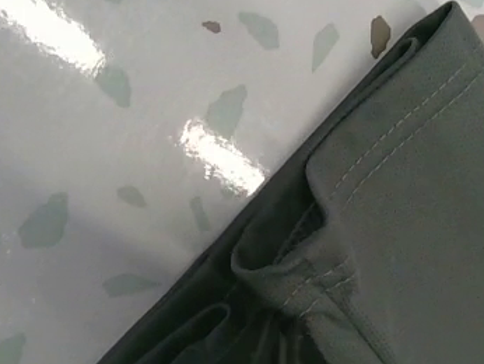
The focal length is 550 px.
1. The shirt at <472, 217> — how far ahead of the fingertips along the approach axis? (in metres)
0.050
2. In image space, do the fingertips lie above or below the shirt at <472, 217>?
below
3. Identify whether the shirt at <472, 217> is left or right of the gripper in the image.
right
